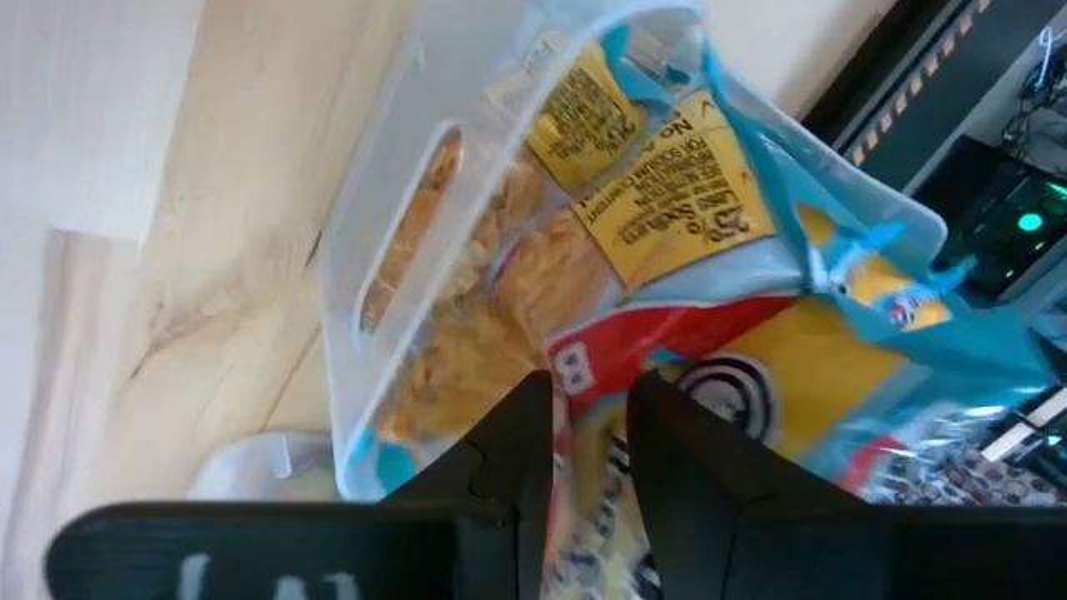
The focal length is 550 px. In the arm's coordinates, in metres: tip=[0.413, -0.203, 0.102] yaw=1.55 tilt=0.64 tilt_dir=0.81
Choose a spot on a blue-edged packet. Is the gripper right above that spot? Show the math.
Blue-edged packet: pixel (734, 400)
Going straight down, the gripper lands at: (595, 394)
Gap right in the picture ~ 0.021 m
Gap up in the picture ~ 0.004 m
Picture right, in the arm's axes = (cos(yaw), sin(yaw)) = (cos(1.55), sin(1.55)) = (0.021, 1.000)
Picture up, in the arm's axes = (-sin(yaw), cos(yaw)) = (-1.000, 0.021)
Move = gap right * picture right + gap up * picture up = 0.021 * (0.021, 1.000) + 0.004 * (-1.000, 0.021) = (-0.004, 0.021) m
New position = tip + move = (0.413, -0.203) + (-0.004, 0.021) = (0.409, -0.182) m
Length of the move = sqrt((-0.004)**2 + 0.021**2) = 0.021 m
Lined up (within 0.02 m)? 0.021 >= 0.02, so no
